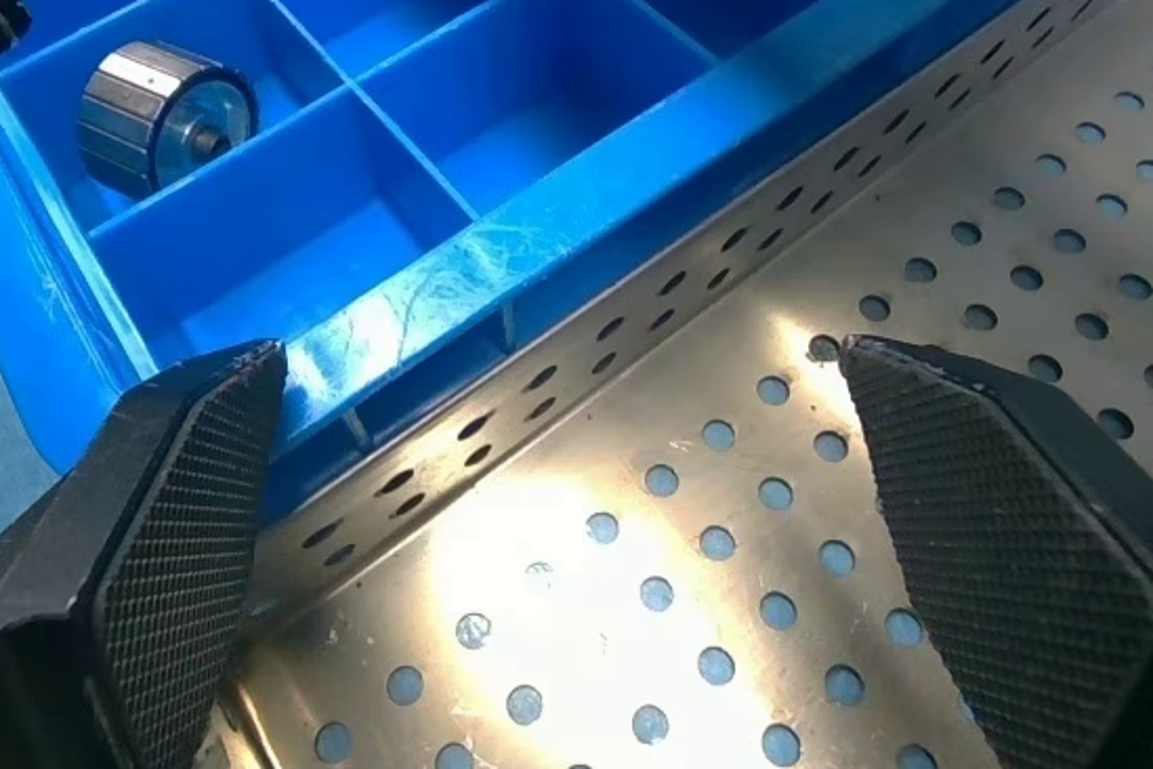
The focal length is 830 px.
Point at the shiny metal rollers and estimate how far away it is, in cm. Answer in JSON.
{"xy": [156, 114], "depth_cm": 16.7}
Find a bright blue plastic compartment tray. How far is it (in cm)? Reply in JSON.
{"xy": [502, 261], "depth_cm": 11.6}
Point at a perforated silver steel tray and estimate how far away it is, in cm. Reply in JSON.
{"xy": [692, 524], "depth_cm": 16.0}
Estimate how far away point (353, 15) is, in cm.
21.8
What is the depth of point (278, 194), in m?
0.170
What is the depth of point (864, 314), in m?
0.179
